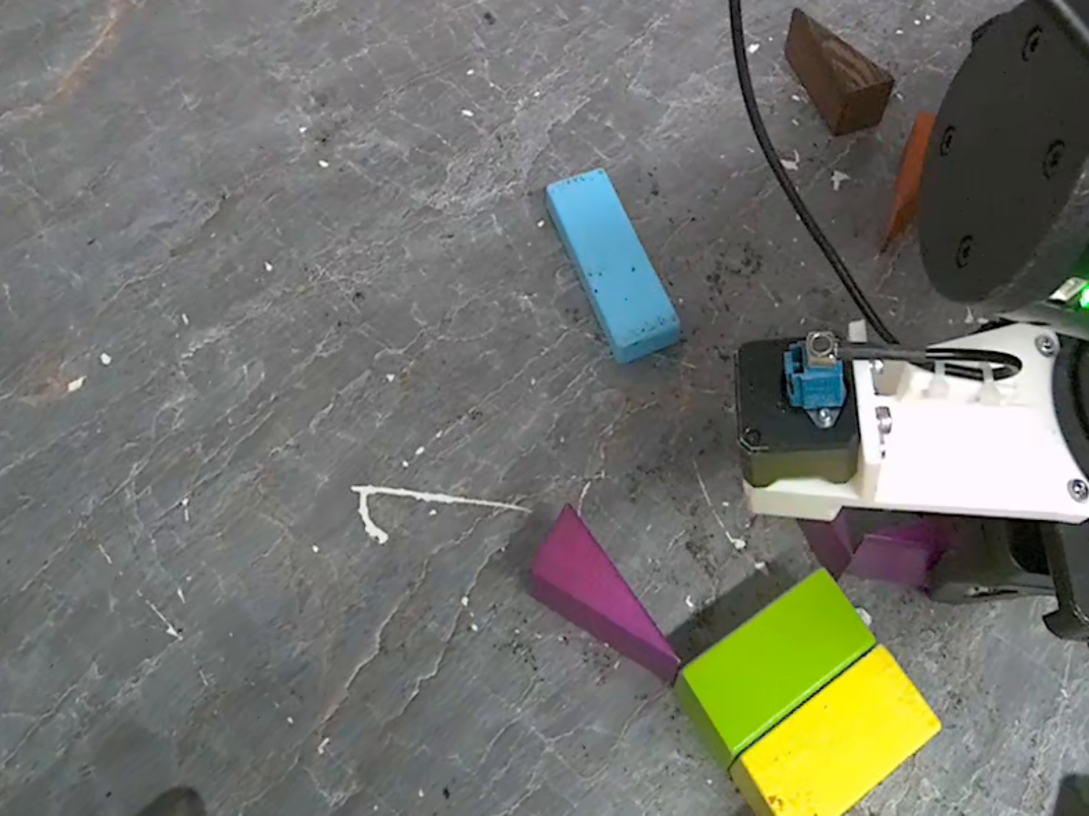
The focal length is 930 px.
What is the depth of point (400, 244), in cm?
41.3
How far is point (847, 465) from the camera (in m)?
0.24
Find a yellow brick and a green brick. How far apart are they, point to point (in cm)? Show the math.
Yellow brick: at (866, 724), depth ≈ 29.0 cm
Green brick: at (801, 643), depth ≈ 30.1 cm
Offset in the image plane ≈ 2.7 cm
Depth offset = 30.1 - 29.0 = 1.1 cm
Total distance = √(offset in the image plane² + depth offset²) = √(2.7² + 1.1²) = 2.9 cm
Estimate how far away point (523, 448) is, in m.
0.37
